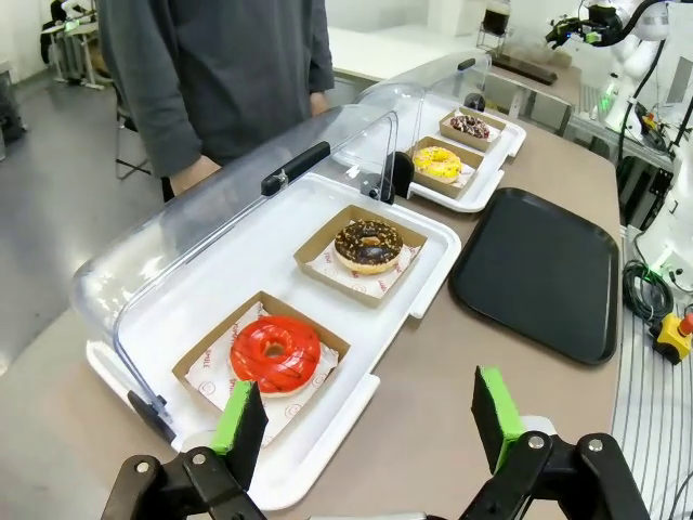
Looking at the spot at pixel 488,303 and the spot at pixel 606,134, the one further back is the spot at pixel 606,134.
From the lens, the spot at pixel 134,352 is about 41 cm away.
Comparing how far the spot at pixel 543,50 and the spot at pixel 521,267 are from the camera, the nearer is the spot at pixel 521,267.
